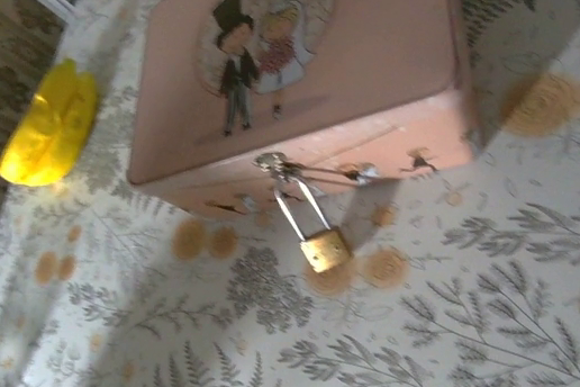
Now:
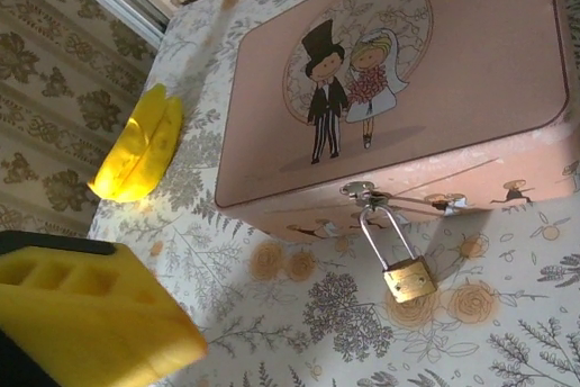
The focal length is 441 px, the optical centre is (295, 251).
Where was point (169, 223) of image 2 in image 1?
[87, 206]
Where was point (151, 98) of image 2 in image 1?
[60, 73]
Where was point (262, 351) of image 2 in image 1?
[187, 330]
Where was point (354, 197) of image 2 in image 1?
[269, 169]
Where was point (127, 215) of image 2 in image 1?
[41, 200]
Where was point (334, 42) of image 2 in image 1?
[244, 13]
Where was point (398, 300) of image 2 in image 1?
[316, 270]
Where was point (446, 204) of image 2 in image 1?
[358, 173]
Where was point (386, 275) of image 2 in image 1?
[303, 245]
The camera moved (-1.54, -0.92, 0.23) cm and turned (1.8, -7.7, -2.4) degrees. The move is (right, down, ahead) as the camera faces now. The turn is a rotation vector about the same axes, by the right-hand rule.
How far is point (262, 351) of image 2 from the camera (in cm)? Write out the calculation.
In image 1: (187, 330)
Lens distortion: small
Corrected for the turn = (187, 330) rotated by (-1.8, 7.7, 2.4) degrees = (244, 339)
Shift in x = 244 - 262 = -18 px
Pixels from centre = 244 - 295 = -51 px
Depth = (focal length * move right - pixels from centre * move ahead) / shift = (441 * (-1.54) - (-51) * 0.23) / (-18) = (-679.14 - (-11.73)) / (-18) = -667.41 / (-18) = 37.1 cm
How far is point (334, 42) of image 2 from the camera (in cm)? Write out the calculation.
In image 1: (244, 13)
Lens distortion: small
Corrected for the turn = (244, 13) rotated by (-1.8, 7.7, 2.4) degrees = (313, 31)
Shift in x = 313 - 334 = -21 px
Pixels from centre = 313 - 295 = 18 px
Depth = (focal length * move right - pixels from centre * move ahead) / shift = (441 * (-1.54) - 18 * 0.23) / (-21) = (-679.14 - 4.14) / (-21) = -683.28 / (-21) = 32.5 cm
